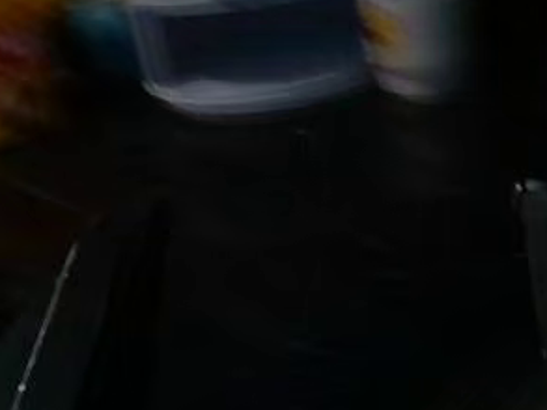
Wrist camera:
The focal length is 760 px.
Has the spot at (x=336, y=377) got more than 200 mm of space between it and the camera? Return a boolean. True
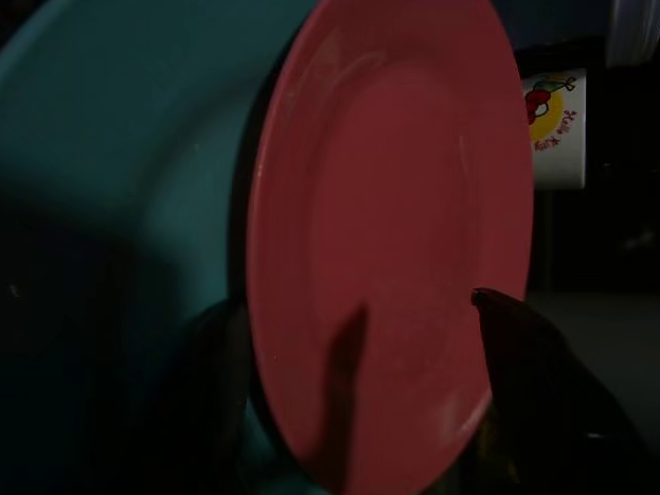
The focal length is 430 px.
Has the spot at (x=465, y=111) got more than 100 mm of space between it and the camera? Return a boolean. True
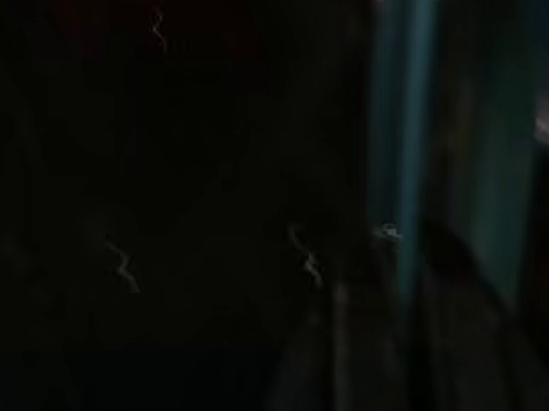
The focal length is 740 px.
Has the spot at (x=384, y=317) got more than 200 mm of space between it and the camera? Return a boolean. False
